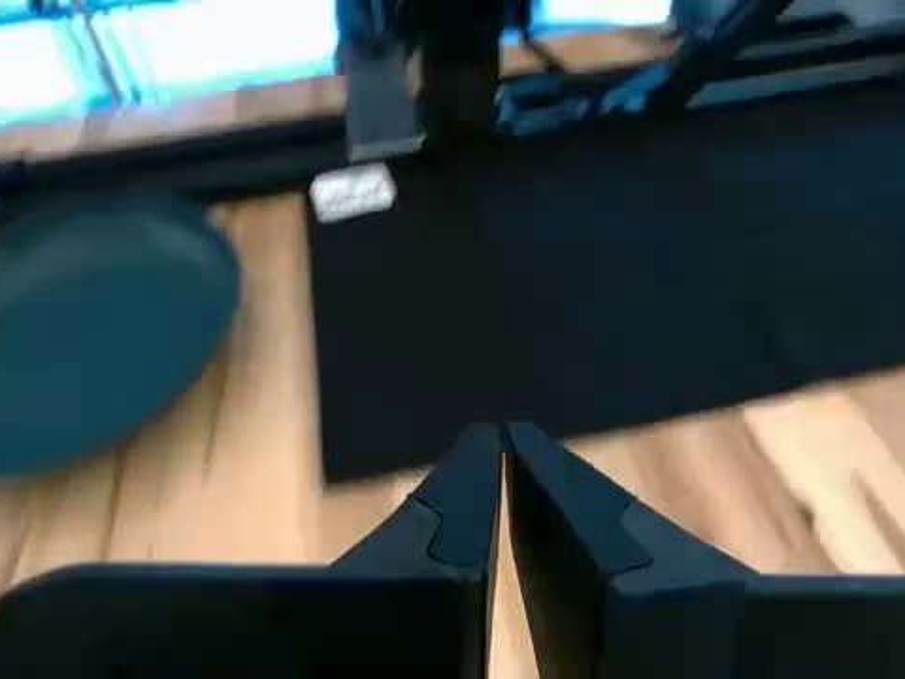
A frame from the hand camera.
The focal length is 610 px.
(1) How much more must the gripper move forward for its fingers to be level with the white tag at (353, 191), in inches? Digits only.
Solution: 14.3
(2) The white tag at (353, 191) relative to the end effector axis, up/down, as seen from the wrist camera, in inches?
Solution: up 0.3
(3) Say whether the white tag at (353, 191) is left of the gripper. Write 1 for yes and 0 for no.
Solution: 1
